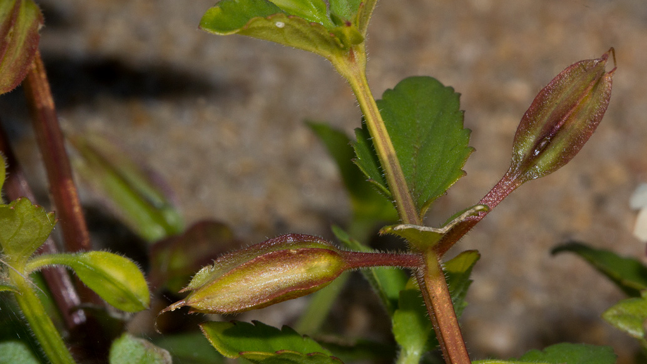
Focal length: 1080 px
What's the depth to the swollen seed pod at (x=263, y=276)? Give it in inches. No need to be exact. Reply in plain English. -> I'd estimate 2in.
